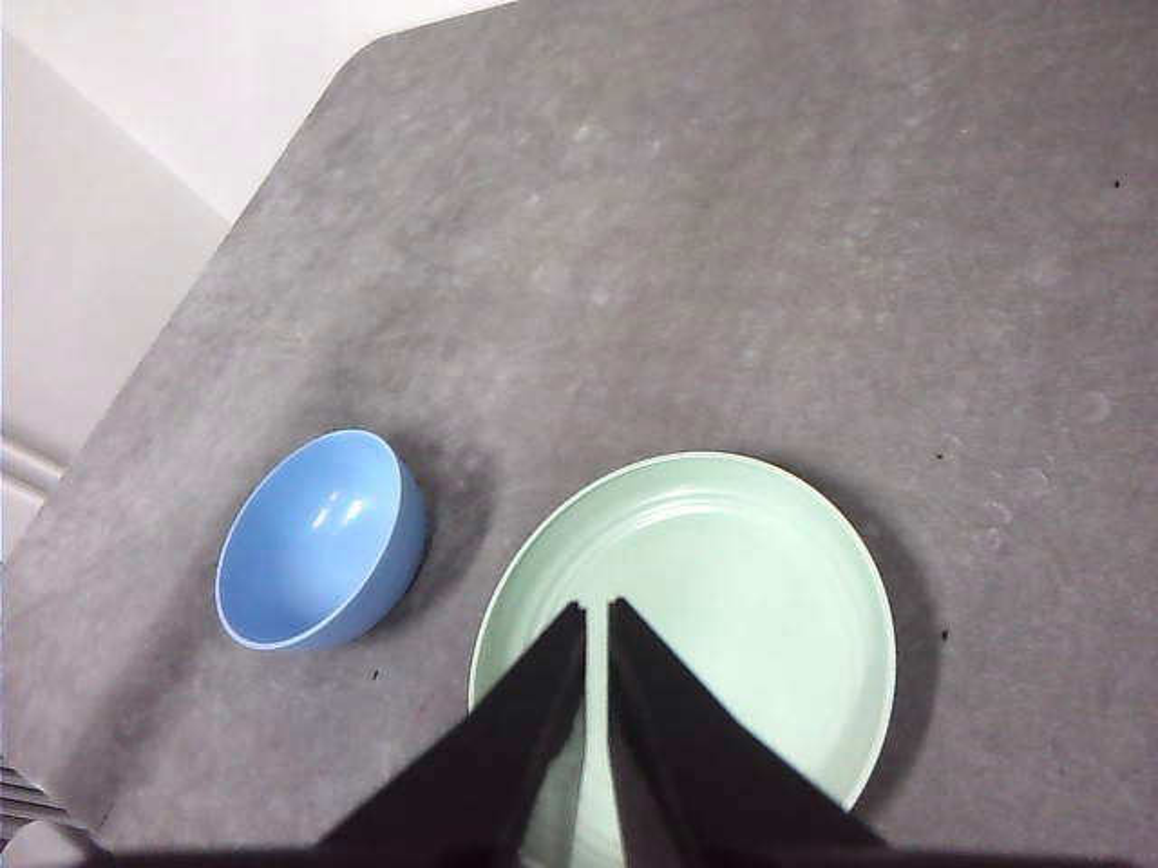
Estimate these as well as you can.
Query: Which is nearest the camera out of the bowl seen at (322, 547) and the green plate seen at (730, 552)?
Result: The green plate.
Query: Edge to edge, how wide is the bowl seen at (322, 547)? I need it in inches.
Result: 5.1 inches.
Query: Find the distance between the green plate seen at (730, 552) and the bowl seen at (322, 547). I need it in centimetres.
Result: 27.2 centimetres.
